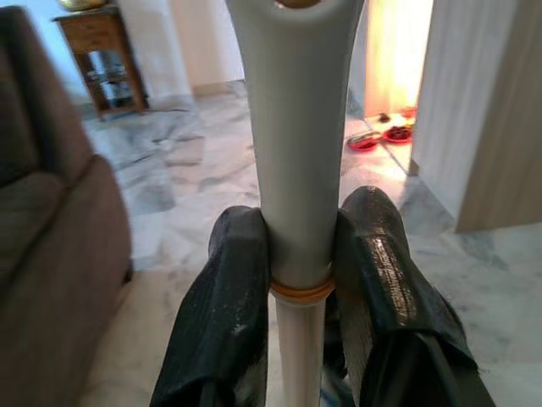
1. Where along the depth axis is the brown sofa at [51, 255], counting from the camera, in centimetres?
78.3 centimetres
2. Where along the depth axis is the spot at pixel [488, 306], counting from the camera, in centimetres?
91.3 centimetres
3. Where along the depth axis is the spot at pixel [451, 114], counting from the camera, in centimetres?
107.0 centimetres
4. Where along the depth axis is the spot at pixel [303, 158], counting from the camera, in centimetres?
7.6 centimetres
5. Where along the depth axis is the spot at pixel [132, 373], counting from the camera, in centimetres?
86.6 centimetres
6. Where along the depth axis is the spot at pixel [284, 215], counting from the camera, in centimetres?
8.4 centimetres
